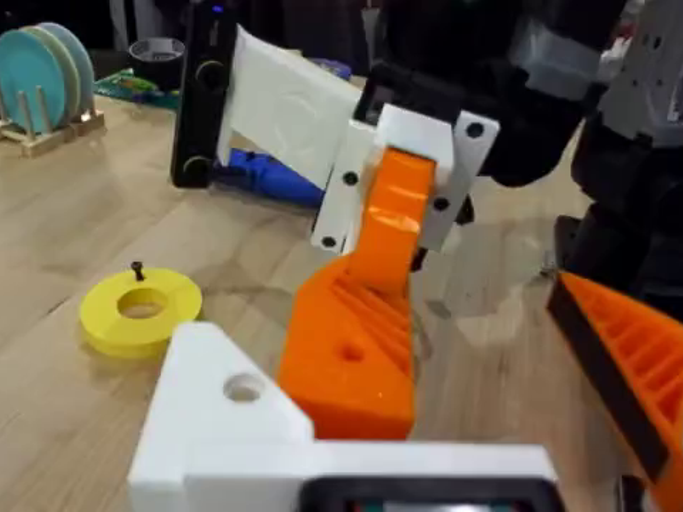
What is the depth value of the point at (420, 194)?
19.4 cm

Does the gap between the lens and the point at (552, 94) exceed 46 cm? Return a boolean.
false

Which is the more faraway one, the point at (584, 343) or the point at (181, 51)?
the point at (181, 51)

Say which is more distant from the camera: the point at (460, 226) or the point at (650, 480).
the point at (460, 226)

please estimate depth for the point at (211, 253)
47.3 cm

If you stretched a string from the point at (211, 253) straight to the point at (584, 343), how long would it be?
35.2 cm

